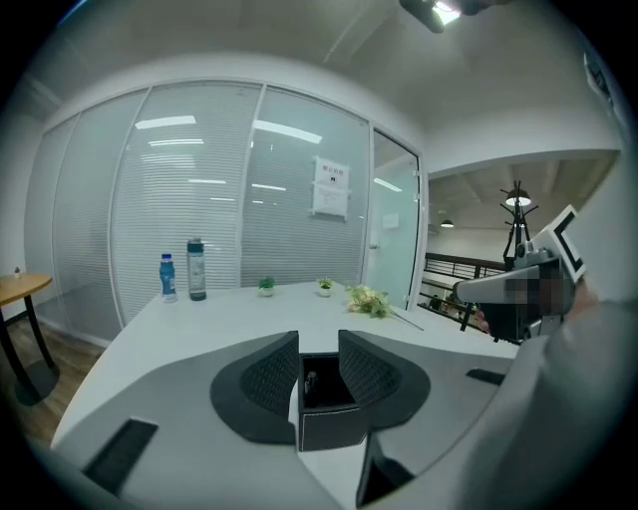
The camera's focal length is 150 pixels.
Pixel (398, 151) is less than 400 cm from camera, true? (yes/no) yes
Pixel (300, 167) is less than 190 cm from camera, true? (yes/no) yes
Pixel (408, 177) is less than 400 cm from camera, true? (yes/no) yes
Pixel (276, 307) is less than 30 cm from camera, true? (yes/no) no
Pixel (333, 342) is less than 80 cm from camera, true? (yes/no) yes
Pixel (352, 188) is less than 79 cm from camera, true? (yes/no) no
